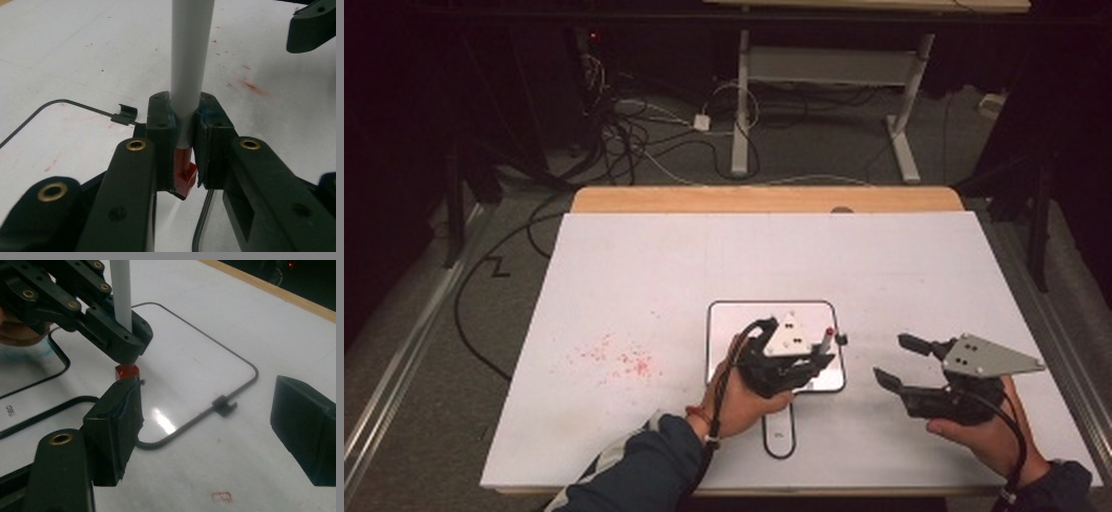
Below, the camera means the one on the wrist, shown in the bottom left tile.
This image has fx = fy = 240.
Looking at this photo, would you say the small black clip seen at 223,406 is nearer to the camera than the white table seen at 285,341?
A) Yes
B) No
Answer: A
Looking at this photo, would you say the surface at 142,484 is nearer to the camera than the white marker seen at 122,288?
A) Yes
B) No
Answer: B
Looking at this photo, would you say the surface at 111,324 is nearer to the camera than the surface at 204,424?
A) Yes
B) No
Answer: A
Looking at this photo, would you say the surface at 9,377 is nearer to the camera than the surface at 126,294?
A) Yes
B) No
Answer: B
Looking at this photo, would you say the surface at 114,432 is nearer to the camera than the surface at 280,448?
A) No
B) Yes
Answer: B
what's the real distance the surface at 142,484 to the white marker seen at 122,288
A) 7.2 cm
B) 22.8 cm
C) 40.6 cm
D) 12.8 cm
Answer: D
